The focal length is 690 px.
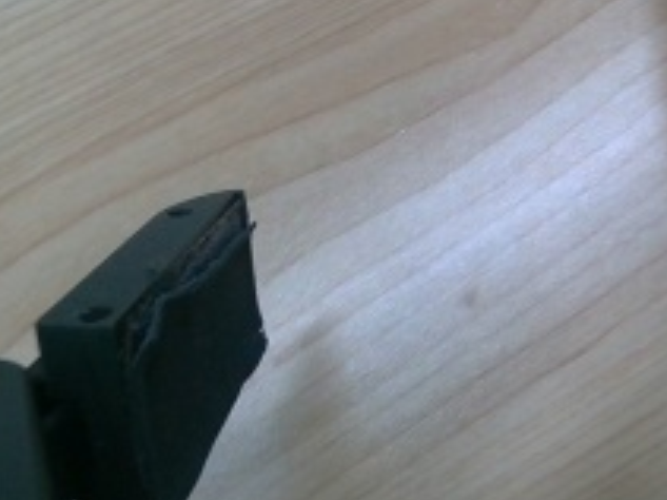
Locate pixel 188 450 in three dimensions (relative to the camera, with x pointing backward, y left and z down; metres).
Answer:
(-0.087, 0.017, 0.024)

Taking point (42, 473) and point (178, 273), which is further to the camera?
point (178, 273)

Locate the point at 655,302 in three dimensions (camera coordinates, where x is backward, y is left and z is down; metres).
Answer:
(-0.130, -0.065, 0.011)

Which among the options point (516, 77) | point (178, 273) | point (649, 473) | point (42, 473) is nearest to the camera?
point (42, 473)

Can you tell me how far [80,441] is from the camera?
3.04 inches

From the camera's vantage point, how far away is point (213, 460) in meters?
0.14

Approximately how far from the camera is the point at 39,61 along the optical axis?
0.540 feet

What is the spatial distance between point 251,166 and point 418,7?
5.3 cm

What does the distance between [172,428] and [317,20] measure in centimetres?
10.7

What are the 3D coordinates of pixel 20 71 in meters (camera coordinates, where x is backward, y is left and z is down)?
(-0.164, 0.067, -0.039)

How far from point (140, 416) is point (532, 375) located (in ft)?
0.26

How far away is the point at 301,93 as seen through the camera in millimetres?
154

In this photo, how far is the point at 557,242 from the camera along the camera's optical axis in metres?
0.14

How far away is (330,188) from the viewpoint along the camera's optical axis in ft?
0.48

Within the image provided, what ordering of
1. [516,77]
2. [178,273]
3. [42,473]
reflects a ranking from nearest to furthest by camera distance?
[42,473], [178,273], [516,77]

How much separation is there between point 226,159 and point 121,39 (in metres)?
0.04

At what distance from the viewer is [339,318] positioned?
139 millimetres

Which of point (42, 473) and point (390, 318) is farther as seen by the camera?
point (390, 318)

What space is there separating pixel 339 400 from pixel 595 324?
5.3cm

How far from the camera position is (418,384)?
13.3 cm

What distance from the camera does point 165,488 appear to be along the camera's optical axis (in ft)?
0.27

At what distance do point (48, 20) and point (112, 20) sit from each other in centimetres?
1.4

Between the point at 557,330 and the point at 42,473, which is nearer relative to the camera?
the point at 42,473
